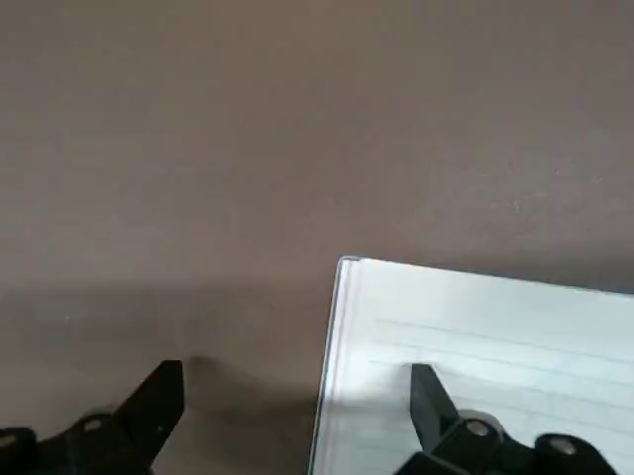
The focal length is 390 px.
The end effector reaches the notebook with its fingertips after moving 9 cm right, 1 cm up and 1 cm back.
